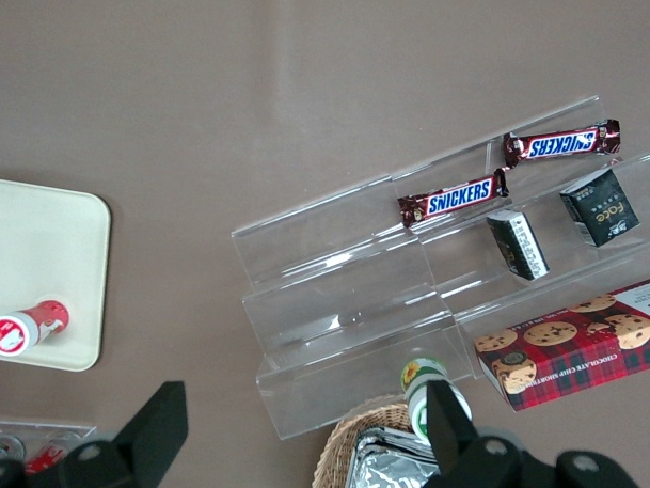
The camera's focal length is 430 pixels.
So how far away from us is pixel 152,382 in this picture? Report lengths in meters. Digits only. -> 0.624
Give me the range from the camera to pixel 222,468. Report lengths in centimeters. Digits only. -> 63.8
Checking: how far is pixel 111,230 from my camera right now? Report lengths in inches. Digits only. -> 23.4
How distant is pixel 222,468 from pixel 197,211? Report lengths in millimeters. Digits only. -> 380
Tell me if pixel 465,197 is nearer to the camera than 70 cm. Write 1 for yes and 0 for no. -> 1
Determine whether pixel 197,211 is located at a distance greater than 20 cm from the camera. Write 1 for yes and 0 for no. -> 1
